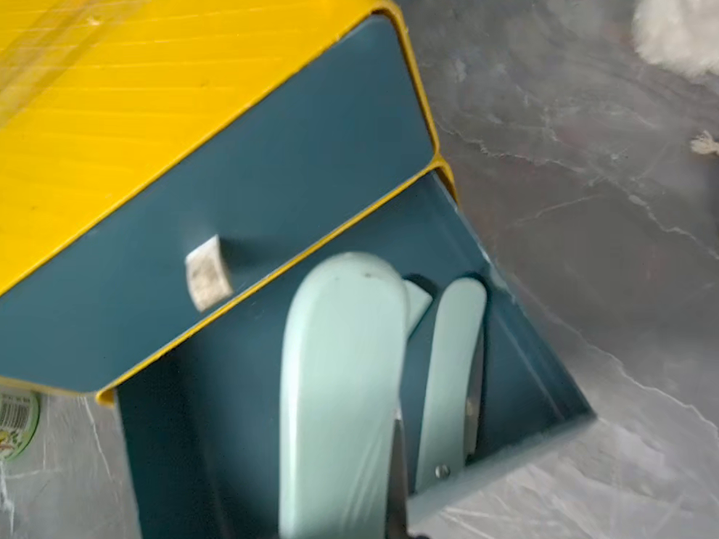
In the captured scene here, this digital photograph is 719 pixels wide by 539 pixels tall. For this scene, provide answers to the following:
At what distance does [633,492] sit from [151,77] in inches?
11.65

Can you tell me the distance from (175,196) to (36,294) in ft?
0.19

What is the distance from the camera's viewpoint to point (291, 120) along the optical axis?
0.15 metres

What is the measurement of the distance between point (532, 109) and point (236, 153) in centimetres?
29.6

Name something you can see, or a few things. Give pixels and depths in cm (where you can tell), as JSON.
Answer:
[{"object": "teal knife", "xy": [339, 405], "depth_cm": 8.2}, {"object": "open drawer", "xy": [186, 466]}]

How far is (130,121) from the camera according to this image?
15.9 centimetres

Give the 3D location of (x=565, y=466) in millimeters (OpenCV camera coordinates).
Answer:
(116, 105, 282)

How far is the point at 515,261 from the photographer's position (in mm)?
338

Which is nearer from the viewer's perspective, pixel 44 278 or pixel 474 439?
pixel 44 278

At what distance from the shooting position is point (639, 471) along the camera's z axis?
0.27 meters

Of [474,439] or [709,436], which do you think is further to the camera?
[709,436]

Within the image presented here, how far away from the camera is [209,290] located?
16.5 cm

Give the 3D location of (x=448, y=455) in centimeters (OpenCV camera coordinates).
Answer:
(4.0, 7.9, 22.3)

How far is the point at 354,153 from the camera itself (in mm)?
170

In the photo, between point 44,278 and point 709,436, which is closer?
point 44,278

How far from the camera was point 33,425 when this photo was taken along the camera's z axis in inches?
16.56

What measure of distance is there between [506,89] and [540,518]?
11.35 inches

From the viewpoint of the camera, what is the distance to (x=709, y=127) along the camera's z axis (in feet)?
1.09
